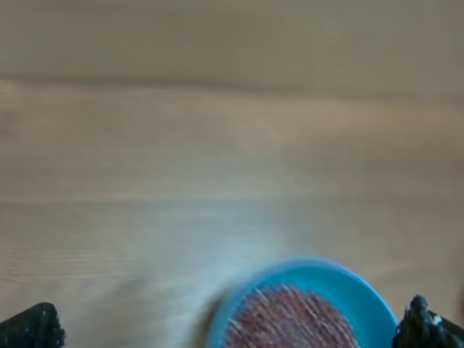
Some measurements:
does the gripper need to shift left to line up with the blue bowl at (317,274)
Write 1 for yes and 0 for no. 0
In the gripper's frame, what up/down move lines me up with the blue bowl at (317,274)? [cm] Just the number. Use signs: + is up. -13.9
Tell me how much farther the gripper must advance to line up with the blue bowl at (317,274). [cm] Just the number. 19.8
